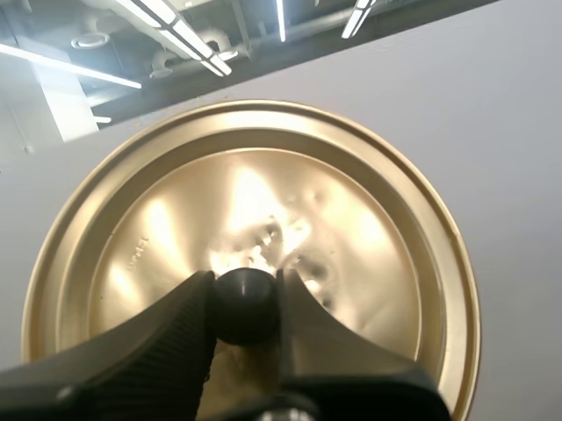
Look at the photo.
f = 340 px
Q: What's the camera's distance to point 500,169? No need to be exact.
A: 39 centimetres from the camera.
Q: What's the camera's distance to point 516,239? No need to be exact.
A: 40 centimetres from the camera.
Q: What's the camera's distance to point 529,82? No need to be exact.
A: 37 centimetres from the camera.
